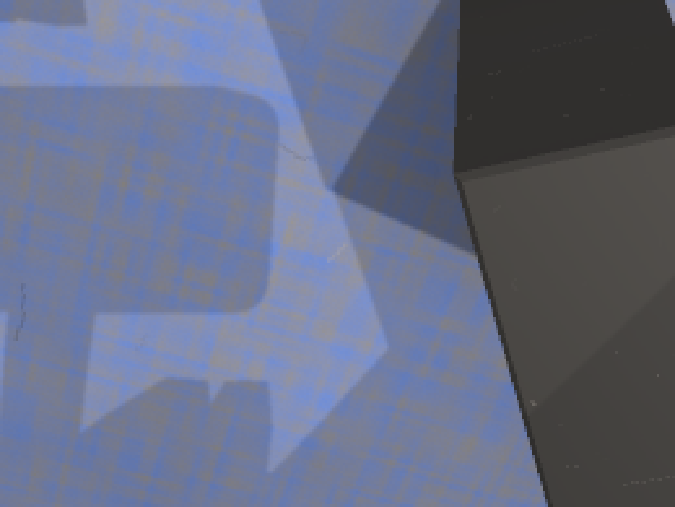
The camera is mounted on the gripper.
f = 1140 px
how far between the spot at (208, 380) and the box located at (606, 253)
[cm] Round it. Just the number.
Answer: 13
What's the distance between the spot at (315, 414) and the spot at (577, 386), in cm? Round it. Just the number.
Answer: 11
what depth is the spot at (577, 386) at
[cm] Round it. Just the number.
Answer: 14
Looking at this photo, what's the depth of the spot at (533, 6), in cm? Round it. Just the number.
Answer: 16
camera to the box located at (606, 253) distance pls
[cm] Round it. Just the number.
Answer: 13
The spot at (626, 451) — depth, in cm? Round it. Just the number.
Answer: 14
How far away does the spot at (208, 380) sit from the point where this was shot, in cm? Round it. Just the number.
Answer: 24
